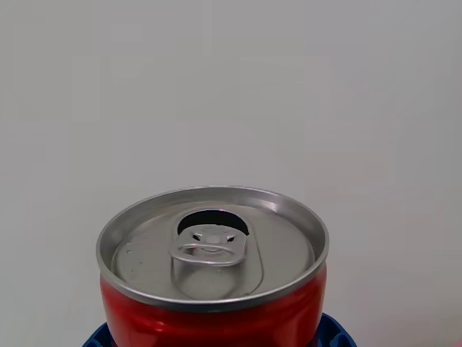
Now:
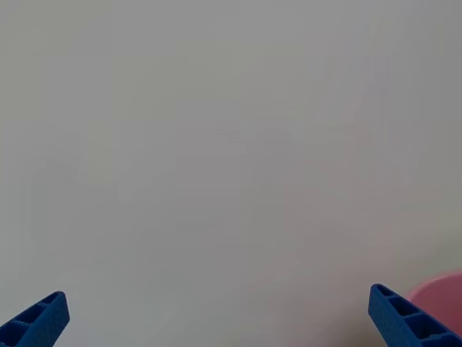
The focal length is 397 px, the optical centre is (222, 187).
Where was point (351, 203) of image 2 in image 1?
[392, 255]
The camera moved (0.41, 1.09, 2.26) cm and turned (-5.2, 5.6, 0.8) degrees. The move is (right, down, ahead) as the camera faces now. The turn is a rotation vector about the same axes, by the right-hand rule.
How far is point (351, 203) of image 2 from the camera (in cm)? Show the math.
Match in image 1: (392, 255)
Lens distortion: small
Corrected for the turn = (392, 255) rotated by (5.2, -5.6, -0.8) degrees = (347, 215)
Parallax in y = 215 − 203 = 12 px
Pixels from centre = 215 − 187 = 28 px
Depth = (focal length × move down − pixels from centre × move ahead) ÷ parallax = (397 × 1.09 − 28 × 2.26) ÷ 12 = (432.73 − 63.28) ÷ 12 = 369.45 ÷ 12 = 30.8 cm
